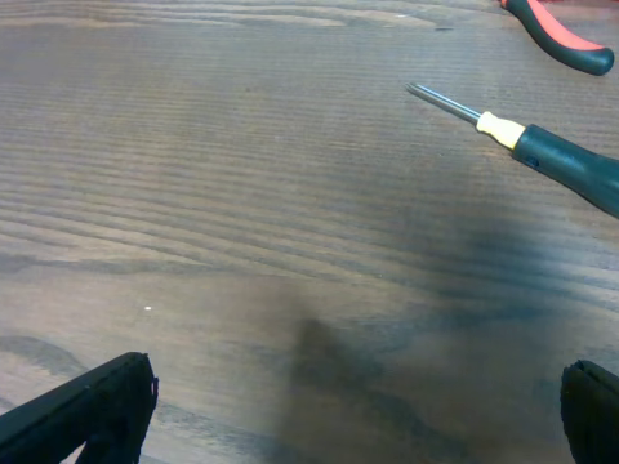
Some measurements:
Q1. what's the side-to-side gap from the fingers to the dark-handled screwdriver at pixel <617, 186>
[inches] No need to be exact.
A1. Roughly 4 in right.

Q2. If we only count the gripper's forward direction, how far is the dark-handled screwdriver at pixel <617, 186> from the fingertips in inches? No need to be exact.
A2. 4 in more.

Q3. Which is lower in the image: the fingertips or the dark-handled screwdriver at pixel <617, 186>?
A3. In the image, the fingertips appear lower than the dark-handled screwdriver at pixel <617, 186>.

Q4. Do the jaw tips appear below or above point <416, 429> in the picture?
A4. In the picture, the jaw tips are above point <416, 429>.

